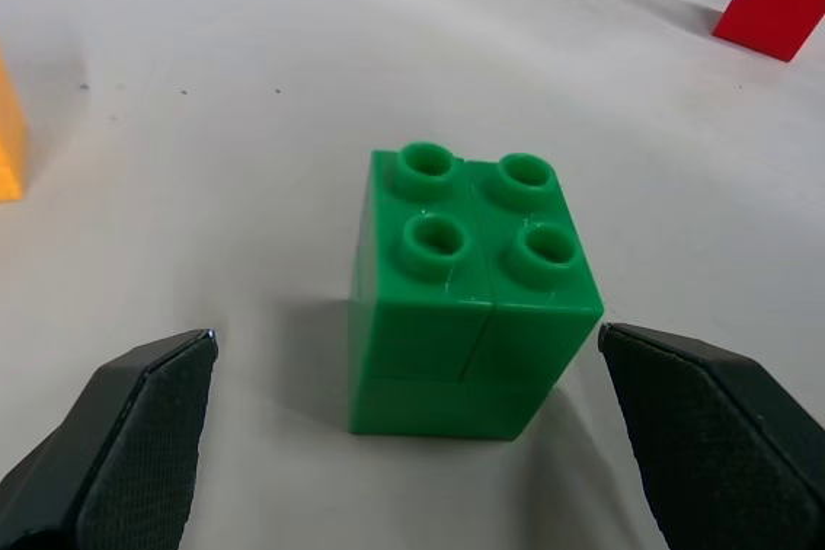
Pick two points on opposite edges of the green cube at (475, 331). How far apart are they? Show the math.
Actual size ≈ 4.8 cm
Opposite edges: (471, 437), (482, 162)
Size in pixels = √((482 − 471)² + (437 − 162)²) = 275 px
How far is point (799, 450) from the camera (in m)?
0.06
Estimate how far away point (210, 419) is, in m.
0.10
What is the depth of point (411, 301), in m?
0.08
